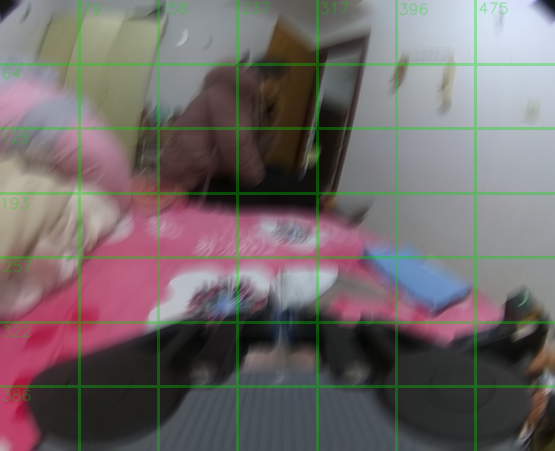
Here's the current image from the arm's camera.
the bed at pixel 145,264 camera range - 0.45 meters
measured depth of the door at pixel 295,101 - 2.39 meters
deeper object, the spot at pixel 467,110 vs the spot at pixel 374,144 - the spot at pixel 374,144
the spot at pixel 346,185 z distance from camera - 2.06 meters
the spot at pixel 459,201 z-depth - 1.23 meters
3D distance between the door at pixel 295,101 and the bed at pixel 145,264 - 2.46 meters
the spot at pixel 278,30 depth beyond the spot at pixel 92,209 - 1.36 meters
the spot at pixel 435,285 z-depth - 0.58 meters
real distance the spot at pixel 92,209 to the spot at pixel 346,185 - 1.91 meters
